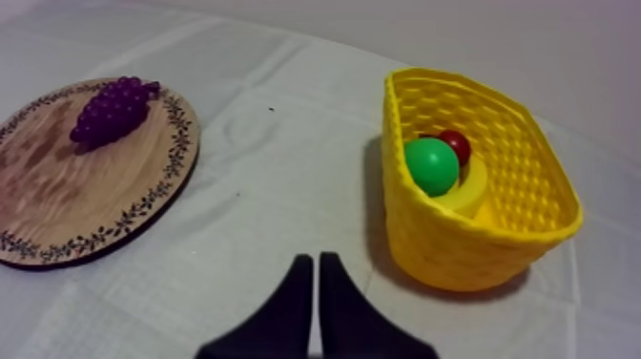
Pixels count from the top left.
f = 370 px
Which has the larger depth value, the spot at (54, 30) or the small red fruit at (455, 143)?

spot at (54, 30)

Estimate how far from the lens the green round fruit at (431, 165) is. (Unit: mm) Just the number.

357

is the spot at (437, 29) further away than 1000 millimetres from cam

no

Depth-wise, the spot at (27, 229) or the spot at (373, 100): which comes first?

spot at (27, 229)

